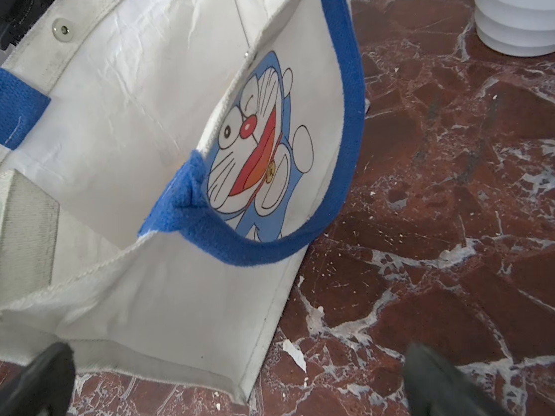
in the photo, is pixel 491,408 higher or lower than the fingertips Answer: Lower
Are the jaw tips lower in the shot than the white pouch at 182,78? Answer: Yes
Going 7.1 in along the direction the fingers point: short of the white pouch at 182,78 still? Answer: Yes
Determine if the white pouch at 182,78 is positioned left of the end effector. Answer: Yes
